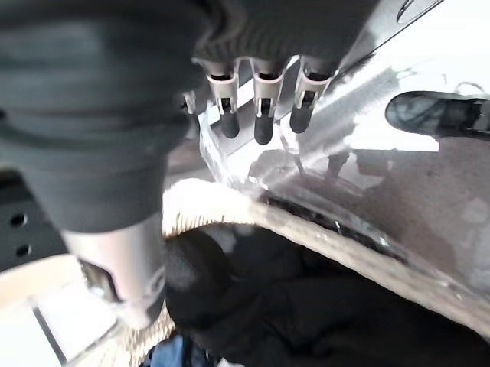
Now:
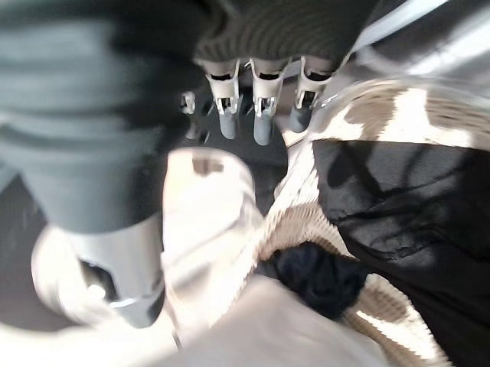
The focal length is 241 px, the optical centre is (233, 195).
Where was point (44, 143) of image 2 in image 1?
on the gripper
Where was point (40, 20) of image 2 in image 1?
on the gripper
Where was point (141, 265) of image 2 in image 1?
on the gripper
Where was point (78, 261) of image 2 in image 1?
on the gripper
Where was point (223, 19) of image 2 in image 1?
on the gripper
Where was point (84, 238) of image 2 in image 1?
on the gripper
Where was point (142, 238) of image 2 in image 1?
on the gripper
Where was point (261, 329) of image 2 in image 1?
out of view
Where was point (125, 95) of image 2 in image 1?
on the gripper
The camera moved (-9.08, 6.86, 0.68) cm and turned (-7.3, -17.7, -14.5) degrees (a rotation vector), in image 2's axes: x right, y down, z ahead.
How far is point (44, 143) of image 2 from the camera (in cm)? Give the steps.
Same point in image 1: it moves with the camera, so can't triangulate
Depth by eye ≈ 4.9 cm
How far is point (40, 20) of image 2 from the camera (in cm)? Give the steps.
Same point in image 1: it moves with the camera, so can't triangulate
Depth by eye ≈ 3.6 cm
